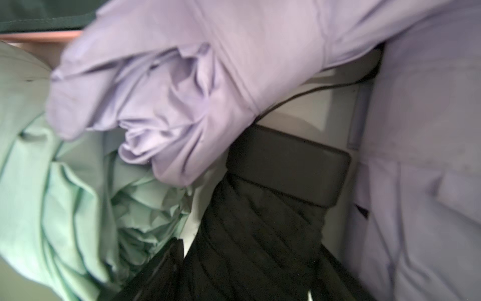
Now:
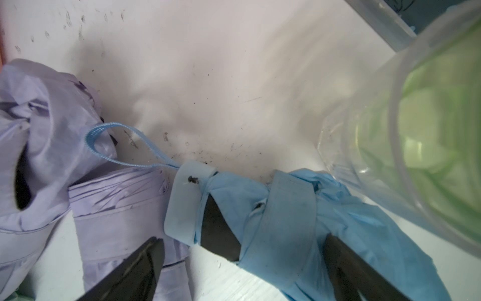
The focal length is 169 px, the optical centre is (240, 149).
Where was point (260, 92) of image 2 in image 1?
out of view
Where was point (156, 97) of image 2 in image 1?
out of view
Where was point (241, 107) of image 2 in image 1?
out of view
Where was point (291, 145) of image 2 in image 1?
out of view
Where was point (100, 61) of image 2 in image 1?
out of view
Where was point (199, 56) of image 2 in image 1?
out of view
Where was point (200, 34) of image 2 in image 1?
out of view
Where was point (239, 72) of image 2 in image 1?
out of view
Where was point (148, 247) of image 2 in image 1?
on the gripper
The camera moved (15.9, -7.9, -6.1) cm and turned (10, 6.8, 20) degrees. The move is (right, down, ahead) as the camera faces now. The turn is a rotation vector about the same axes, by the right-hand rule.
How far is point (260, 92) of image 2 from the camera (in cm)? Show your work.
Match in image 1: out of view, so can't triangulate
Depth ≈ 14.6 cm
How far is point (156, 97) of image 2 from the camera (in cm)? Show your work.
Match in image 1: out of view, so can't triangulate
Depth ≈ 15.3 cm
